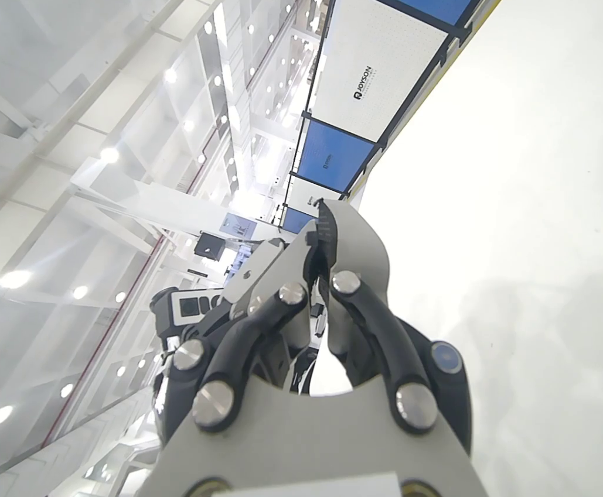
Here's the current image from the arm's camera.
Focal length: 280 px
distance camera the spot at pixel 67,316 594.8 cm
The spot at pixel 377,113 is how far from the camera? 263.3 cm
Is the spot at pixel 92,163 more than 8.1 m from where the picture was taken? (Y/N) N
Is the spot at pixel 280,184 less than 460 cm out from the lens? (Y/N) N
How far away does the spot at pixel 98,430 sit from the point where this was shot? 696.1 cm
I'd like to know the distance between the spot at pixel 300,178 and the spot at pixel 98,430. 768.8 cm
